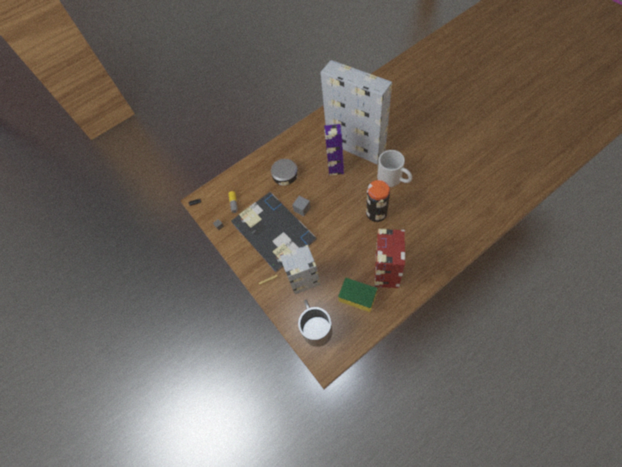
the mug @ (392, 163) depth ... 127cm
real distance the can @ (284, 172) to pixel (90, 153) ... 163cm
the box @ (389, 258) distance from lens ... 98cm
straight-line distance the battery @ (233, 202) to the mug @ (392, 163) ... 51cm
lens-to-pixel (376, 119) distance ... 114cm
